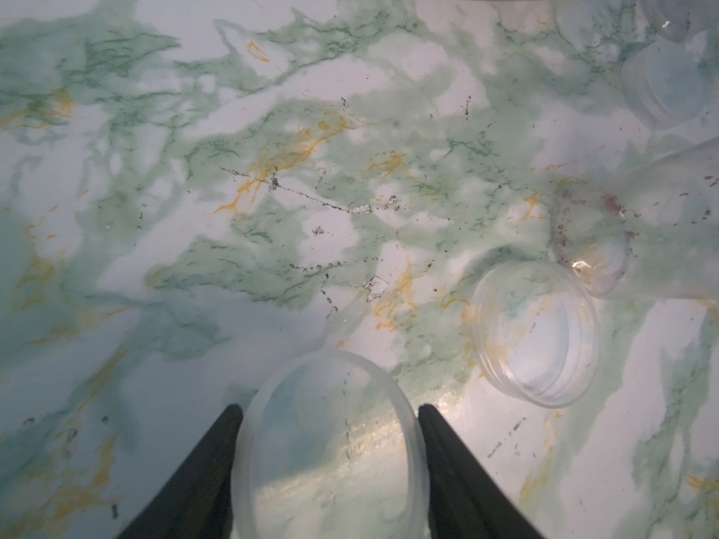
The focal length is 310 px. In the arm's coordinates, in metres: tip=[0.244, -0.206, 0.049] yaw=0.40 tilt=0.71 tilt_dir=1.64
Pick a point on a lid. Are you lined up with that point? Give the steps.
Lid: pixel (327, 461)
Where the gripper would land if lowered straight down: (301, 392)
Gap right in the picture ≈ 0.012 m
Gap up in the picture ≈ -0.026 m
Picture right, in the arm's axes = (cos(yaw), sin(yaw)) = (cos(0.40), sin(0.40)) = (0.921, 0.389)
Picture up, in the arm's axes = (-sin(yaw), cos(yaw)) = (-0.389, 0.921)
Move = gap right * picture right + gap up * picture up = 0.012 * (0.921, 0.389) + (-0.026) * (-0.389, 0.921) = (0.021, -0.019) m
Target = tip + move = (0.244, -0.206) + (0.021, -0.019) = (0.265, -0.225) m
Distance to move = sqrt(0.021^2 + (-0.019)^2) = 0.028 m
Lined up (within 0.02 m)? 0.028 >= 0.02, so no
